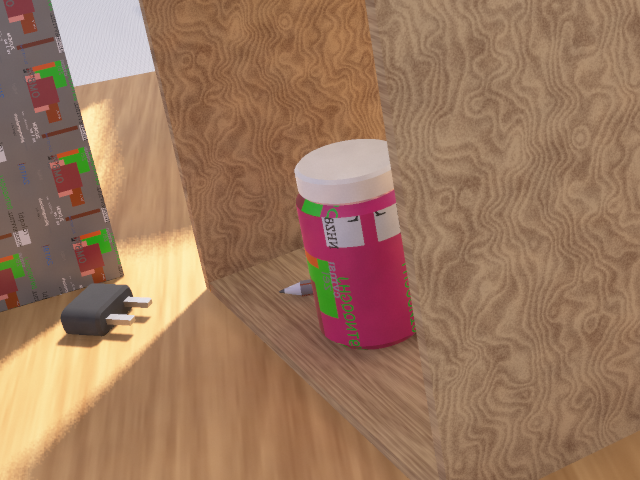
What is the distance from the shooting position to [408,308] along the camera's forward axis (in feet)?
2.212

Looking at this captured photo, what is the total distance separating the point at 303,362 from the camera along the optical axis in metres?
0.685

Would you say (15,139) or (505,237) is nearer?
(505,237)

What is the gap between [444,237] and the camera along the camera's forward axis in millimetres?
498

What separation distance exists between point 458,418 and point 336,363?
154 millimetres

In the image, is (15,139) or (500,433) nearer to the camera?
(500,433)

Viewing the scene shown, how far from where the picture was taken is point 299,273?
2.576 ft

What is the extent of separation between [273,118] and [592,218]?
29.6 centimetres

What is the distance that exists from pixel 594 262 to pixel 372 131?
0.983ft

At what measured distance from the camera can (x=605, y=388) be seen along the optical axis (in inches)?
22.40

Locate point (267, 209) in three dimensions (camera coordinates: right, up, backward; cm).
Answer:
(-3.4, 2.0, -79.7)

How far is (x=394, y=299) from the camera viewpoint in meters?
0.667

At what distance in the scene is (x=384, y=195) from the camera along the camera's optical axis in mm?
648

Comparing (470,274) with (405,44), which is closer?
(405,44)

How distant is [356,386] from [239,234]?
0.585 feet

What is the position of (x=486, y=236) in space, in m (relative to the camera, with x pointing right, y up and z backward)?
(0.070, 0.001, -0.508)

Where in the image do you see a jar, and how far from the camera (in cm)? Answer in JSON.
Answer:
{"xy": [354, 244], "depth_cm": 65.0}

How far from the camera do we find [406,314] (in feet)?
2.213
